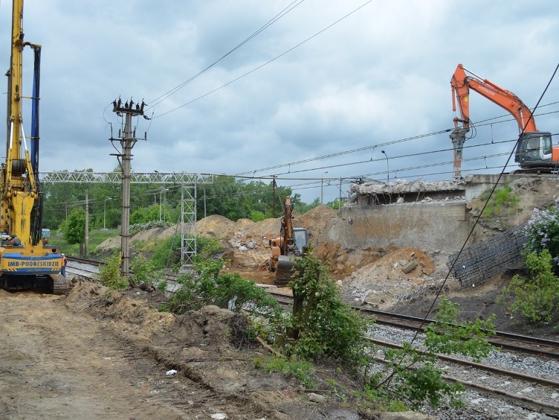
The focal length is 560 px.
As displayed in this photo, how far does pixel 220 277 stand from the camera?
45.7 ft

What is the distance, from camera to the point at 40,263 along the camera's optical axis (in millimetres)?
22158

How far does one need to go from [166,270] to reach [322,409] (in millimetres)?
11721

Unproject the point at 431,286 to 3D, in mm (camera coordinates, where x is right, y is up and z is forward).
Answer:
(6191, -3104, 22716)

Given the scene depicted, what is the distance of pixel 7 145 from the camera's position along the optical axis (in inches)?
965

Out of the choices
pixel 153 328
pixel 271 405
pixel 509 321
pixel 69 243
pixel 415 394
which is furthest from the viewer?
pixel 69 243

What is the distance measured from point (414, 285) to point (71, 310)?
1391cm

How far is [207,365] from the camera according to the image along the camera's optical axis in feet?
30.5

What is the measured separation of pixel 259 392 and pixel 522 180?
21.4 meters

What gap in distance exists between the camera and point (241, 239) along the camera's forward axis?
5058 centimetres

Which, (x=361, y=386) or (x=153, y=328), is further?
(x=153, y=328)

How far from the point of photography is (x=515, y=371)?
11763 mm

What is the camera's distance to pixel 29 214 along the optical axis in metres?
23.2

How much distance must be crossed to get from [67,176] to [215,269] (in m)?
39.5

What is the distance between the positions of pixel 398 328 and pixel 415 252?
424 inches

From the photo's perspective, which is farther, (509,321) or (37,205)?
(37,205)

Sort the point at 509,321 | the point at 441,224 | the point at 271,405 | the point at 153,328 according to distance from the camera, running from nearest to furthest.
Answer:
the point at 271,405 → the point at 153,328 → the point at 509,321 → the point at 441,224

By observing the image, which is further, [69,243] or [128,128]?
[69,243]

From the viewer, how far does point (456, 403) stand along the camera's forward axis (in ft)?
28.7

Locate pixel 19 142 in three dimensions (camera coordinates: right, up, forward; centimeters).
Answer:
(-1123, 291, 2436)

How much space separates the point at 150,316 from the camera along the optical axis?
536 inches

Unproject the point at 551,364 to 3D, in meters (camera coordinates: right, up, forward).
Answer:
(5.96, -3.39, 12.21)

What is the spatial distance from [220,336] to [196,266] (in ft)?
11.9
